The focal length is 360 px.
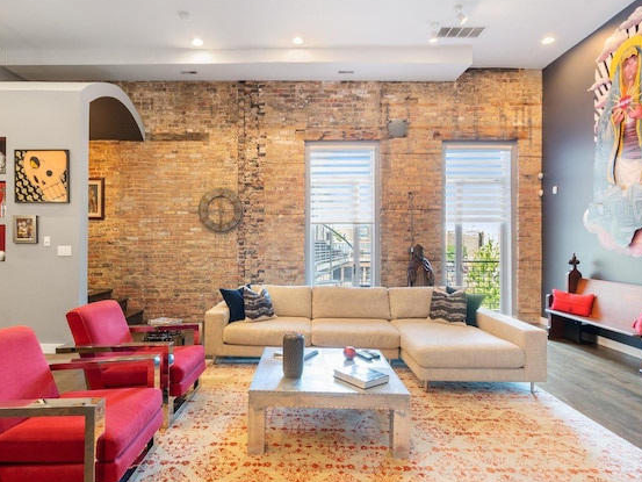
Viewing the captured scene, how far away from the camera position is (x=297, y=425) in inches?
102

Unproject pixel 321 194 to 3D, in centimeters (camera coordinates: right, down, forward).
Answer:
(-1, -76, 596)

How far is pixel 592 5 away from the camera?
4475mm

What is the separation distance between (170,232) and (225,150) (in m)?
1.60

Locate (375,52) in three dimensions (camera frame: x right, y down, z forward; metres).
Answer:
(0.77, -2.69, 5.22)

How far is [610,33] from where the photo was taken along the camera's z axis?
4.76 meters

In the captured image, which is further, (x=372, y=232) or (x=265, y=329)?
(x=372, y=232)

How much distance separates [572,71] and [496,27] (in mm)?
1494

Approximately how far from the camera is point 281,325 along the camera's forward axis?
3.85 meters

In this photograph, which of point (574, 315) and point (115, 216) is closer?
point (574, 315)

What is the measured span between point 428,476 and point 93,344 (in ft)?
7.51

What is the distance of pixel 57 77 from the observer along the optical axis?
5552 millimetres

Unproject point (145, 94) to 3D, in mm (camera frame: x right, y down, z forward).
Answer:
(-2834, -2361, 5726)

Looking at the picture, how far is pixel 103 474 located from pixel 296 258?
14.4ft

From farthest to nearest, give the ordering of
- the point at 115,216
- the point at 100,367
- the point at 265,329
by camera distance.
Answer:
the point at 115,216, the point at 265,329, the point at 100,367

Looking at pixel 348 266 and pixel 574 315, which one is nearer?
pixel 574 315

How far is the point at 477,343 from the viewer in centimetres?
326

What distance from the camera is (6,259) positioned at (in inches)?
160

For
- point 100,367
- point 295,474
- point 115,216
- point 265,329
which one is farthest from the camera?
point 115,216

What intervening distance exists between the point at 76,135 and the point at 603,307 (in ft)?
21.9

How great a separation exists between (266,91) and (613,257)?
534 centimetres

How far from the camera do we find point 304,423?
2635 mm

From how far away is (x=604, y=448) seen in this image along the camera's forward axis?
242 cm
